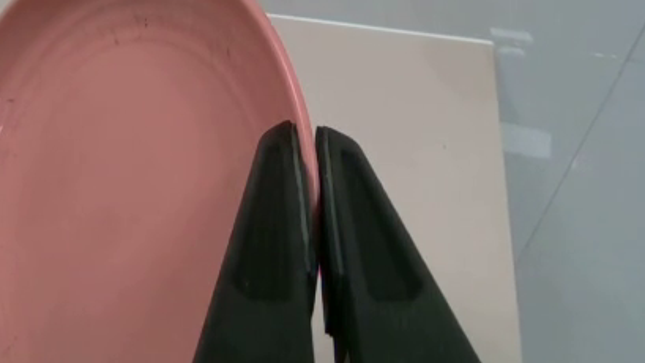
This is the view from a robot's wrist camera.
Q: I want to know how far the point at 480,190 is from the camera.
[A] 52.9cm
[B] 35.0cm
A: [A]
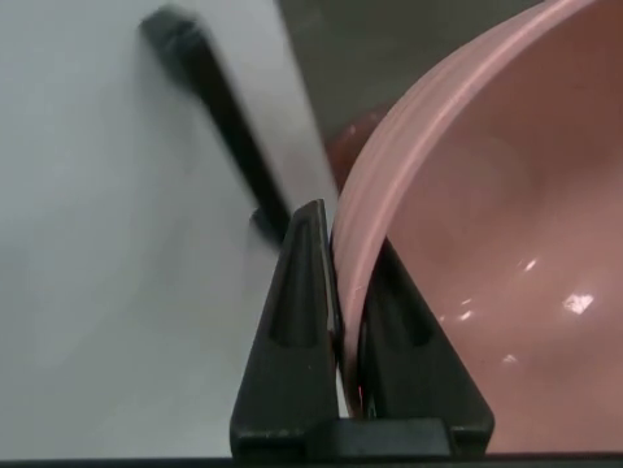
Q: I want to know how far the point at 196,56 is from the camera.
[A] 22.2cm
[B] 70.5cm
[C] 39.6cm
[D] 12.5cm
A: [D]
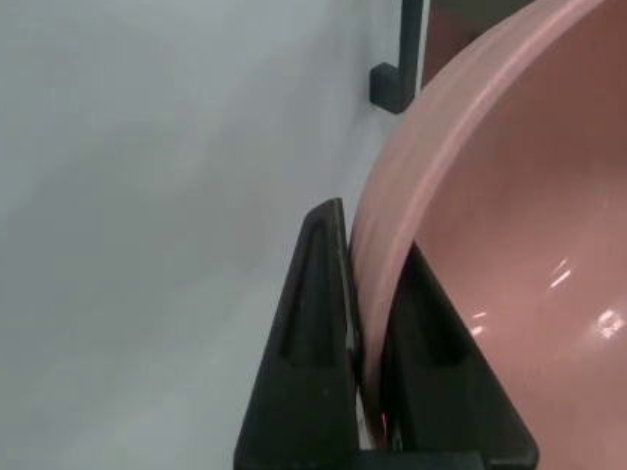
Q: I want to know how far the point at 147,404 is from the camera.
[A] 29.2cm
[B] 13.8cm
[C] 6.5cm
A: [A]
